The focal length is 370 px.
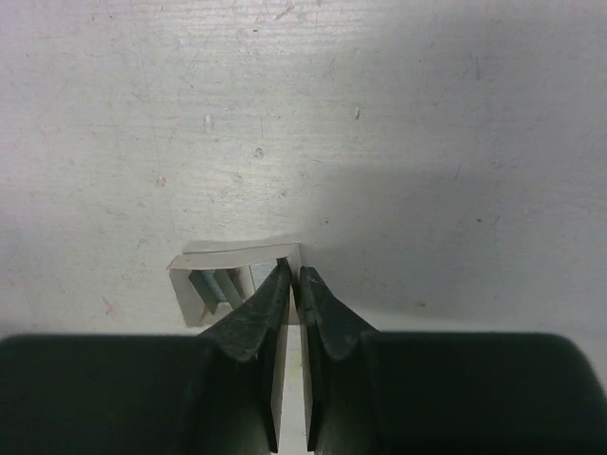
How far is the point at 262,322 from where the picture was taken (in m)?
0.086

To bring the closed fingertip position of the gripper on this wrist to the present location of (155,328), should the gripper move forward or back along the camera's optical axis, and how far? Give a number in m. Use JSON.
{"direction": "forward", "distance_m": 0.033}

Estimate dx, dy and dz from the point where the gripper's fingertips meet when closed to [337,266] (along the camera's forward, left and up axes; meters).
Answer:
(0.002, -0.017, 0.002)

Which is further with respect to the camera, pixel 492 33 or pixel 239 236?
pixel 239 236

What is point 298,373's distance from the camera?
17.8 centimetres

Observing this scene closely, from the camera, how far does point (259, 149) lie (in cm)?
13.7

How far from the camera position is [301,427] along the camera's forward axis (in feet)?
0.637

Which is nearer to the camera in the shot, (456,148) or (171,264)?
(456,148)

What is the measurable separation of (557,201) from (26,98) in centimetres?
20.1

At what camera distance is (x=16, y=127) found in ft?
0.494

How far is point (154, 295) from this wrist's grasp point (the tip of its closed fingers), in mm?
72

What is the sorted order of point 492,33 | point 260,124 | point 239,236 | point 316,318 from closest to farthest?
point 316,318
point 492,33
point 260,124
point 239,236

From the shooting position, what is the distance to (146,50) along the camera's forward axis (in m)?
0.130

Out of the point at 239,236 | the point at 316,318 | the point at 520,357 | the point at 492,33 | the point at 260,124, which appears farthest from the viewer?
the point at 239,236

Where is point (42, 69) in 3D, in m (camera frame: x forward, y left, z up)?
(0.139, 0.097, 0.059)

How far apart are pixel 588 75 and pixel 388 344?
0.406 ft

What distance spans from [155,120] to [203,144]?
2.0 cm

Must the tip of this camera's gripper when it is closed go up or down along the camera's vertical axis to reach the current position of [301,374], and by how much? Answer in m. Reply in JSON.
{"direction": "down", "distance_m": 0.053}

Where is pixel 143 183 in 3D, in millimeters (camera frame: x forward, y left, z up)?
(151, 64, 17)

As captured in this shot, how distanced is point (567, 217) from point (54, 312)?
0.234 meters

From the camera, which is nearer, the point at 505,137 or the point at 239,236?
the point at 505,137

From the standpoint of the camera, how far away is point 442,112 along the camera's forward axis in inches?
4.80

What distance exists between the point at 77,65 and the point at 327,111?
0.308 feet

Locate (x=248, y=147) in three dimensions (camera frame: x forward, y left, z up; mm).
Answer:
(138, 20, 29)

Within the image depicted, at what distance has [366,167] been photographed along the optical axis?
0.133 meters

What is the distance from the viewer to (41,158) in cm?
15.5

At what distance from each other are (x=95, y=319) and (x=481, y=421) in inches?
7.89
